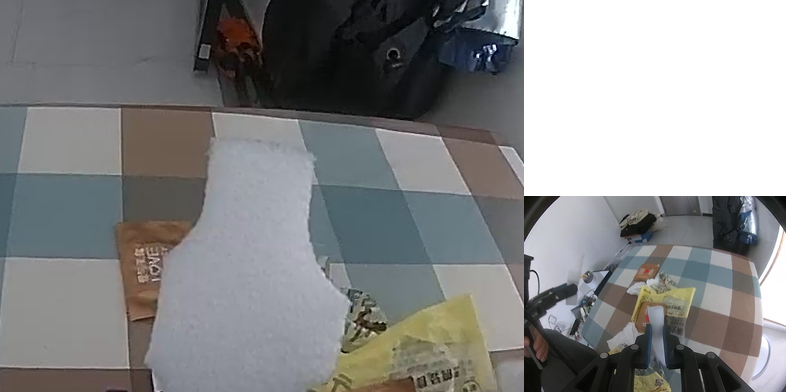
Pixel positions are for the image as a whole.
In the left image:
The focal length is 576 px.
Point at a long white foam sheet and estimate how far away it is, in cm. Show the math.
Position in the image: (243, 328)
Opposite edges: (150, 341), (328, 375)
Span in the image = √((328 − 150)² + (375 − 341)²) = 181 px
Real span ≈ 3.6 cm
Depth = focal length × real span ÷ span in the image = 576 × 3.6 ÷ 181 = 11.5 cm
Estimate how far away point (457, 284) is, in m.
0.335
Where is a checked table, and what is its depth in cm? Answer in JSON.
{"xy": [11, 291], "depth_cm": 27.7}
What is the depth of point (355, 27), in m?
0.513
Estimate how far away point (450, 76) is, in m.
0.564
